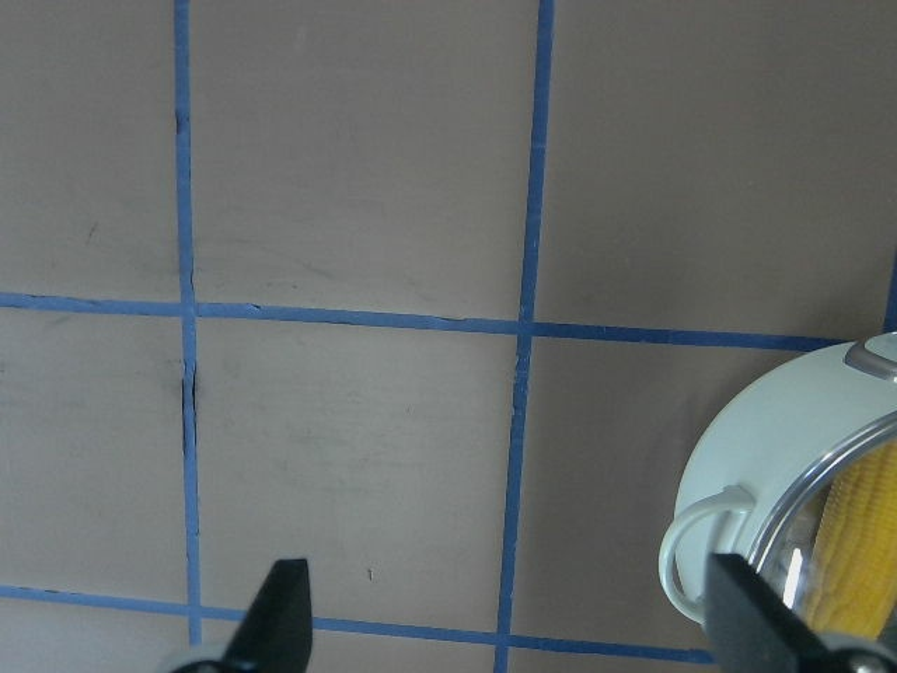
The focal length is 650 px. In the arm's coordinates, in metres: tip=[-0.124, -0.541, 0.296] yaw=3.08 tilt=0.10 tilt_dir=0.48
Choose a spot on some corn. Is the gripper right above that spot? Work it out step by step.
Corn: at (851, 592)
Going straight down, the gripper lands at: (506, 355)
Error right in the picture ≈ 0.196 m
Error up in the picture ≈ -0.119 m
Picture right, in the arm's axes = (cos(yaw), sin(yaw)) = (cos(3.08), sin(3.08)) = (-0.998, 0.062)
Picture up, in the arm's axes = (-sin(yaw), cos(yaw)) = (-0.062, -0.998)
Move = error right × picture right + error up × picture up = 0.196 × (-0.998, 0.062) + (-0.119) × (-0.062, -0.998) = (-0.188, 0.131) m
Target = tip + move = (-0.124, -0.541) + (-0.188, 0.131) = (-0.312, -0.410) m
Length of the move = √((-0.188)² + 0.131²) = 0.229 m
Lined up (within 0.02 m)? 0.229 ≥ 0.02, so no
